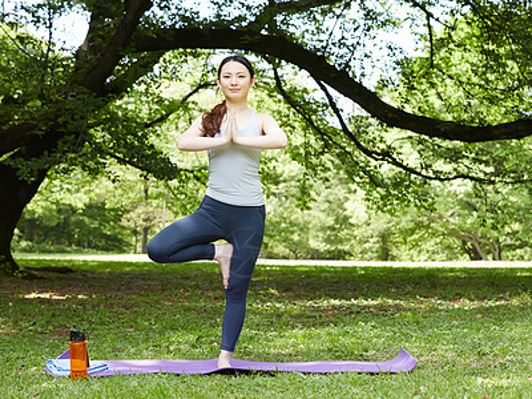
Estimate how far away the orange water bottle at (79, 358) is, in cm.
488.7
